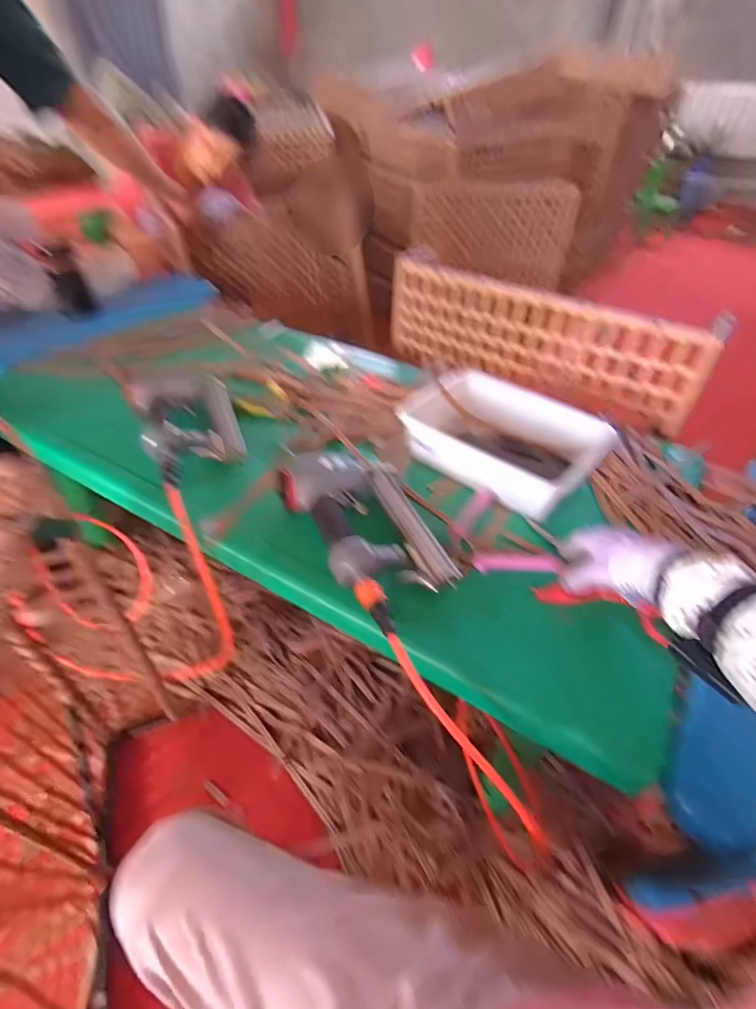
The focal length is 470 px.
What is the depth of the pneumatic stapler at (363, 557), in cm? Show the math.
Edges: (339, 452), (434, 592)
Real span: about 21.0 cm
Span in the image = sqrt((434 - 339)^2 + (592 - 452)^2) = 169 px
Distance from the camera = focal length * real span / span in the image = 470 * 21.0 / 169 = 58.4 cm
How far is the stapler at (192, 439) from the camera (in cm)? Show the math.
Edges: (141, 380), (177, 486)
Real span: about 17.1 cm
Span in the image = sqrt((177 - 141)^2 + (486 - 380)^2) = 112 px
Distance from the camera = focal length * real span / span in the image = 470 * 17.1 / 112 = 71.8 cm
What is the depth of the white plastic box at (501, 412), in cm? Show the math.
Edges: (412, 393), (587, 479)
Real span: about 30.0 cm
Span in the image = sqrt((587 - 412)^2 + (479 - 393)^2) = 195 px
Distance from the camera = focal length * real span / span in the image = 470 * 30.0 / 195 = 72.3 cm
